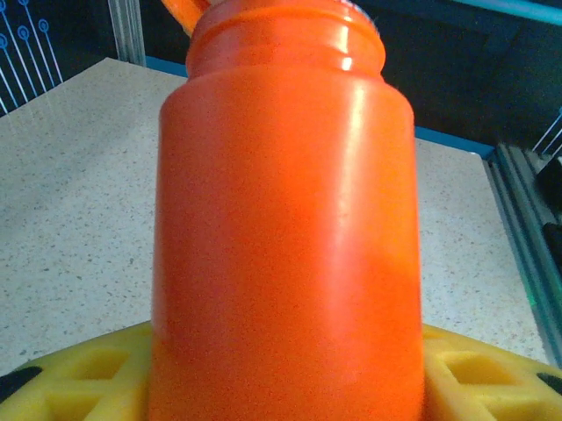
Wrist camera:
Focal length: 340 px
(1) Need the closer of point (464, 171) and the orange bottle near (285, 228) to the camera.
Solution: the orange bottle near (285, 228)
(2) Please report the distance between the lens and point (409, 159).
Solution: ~6 cm
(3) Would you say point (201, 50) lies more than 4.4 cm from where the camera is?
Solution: yes
